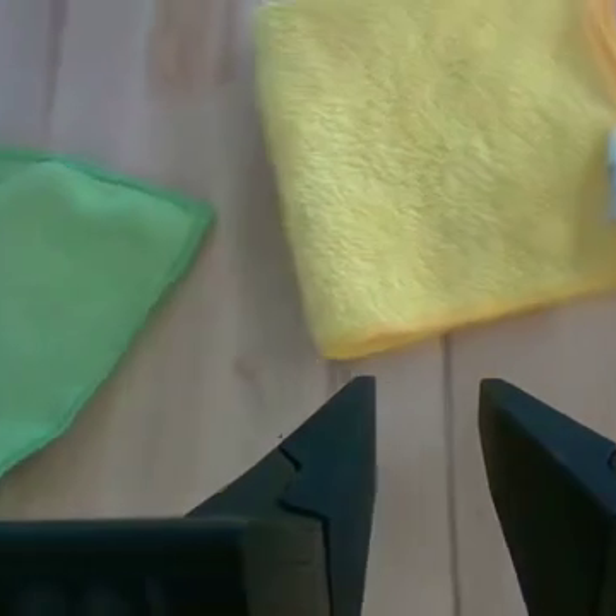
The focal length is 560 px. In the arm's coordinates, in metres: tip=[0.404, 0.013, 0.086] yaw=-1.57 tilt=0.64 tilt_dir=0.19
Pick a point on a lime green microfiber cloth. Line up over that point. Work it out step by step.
Lime green microfiber cloth: at (17, 254)
Going straight down, the gripper lands at: (452, 428)
Error right in the picture ≈ -0.179 m
Error up in the picture ≈ 0.070 m
Picture right, in the arm's axes = (cos(yaw), sin(yaw)) = (cos(-1.57), sin(-1.57)) = (0.001, -1.000)
Picture up, in the arm's axes = (-sin(yaw), cos(yaw)) = (1.000, 0.001)
Move = error right · picture right + error up · picture up = -0.179 · (0.001, -1.000) + 0.070 · (1.000, 0.001) = (0.070, 0.179) m
New position = tip + move = (0.404, 0.013) + (0.070, 0.179) = (0.474, 0.192) m
Distance to move = √(0.070² + 0.179²) = 0.192 m
Lined up already (within 0.02 m)? 0.192 ≥ 0.02, so no
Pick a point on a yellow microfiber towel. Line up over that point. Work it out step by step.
Yellow microfiber towel: at (497, 195)
Going straight down, the gripper lands at: (452, 428)
Error right in the picture ≈ 0.019 m
Error up in the picture ≈ 0.087 m
Picture right, in the arm's axes = (cos(yaw), sin(yaw)) = (cos(-1.57), sin(-1.57)) = (0.001, -1.000)
Picture up, in the arm's axes = (-sin(yaw), cos(yaw)) = (1.000, 0.001)
Move = error right · picture right + error up · picture up = 0.019 · (0.001, -1.000) + 0.087 · (1.000, 0.001) = (0.087, -0.019) m
New position = tip + move = (0.404, 0.013) + (0.087, -0.019) = (0.491, -0.006) m
Distance to move = √(0.087² + (-0.019)²) = 0.089 m
Lined up already (within 0.02 m)? 0.089 ≥ 0.02, so no
